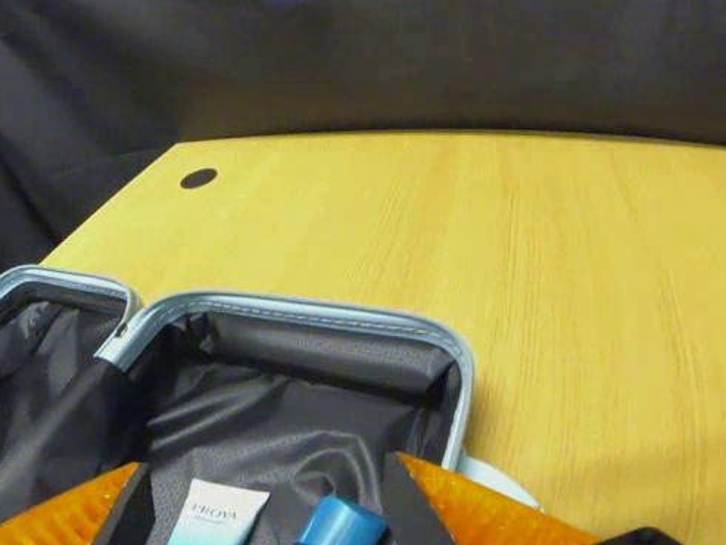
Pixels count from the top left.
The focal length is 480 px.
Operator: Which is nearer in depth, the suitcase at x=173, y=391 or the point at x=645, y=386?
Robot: That's the point at x=645, y=386.
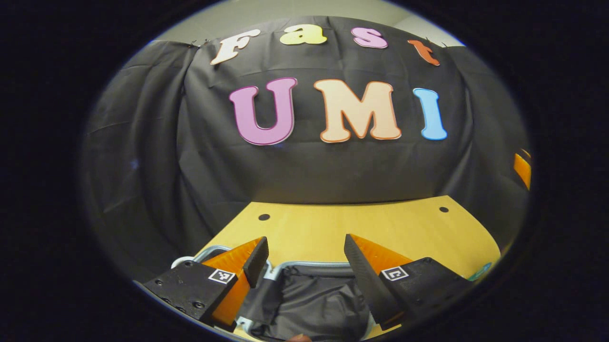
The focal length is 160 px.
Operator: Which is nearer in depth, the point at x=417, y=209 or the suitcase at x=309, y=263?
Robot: That's the suitcase at x=309, y=263.
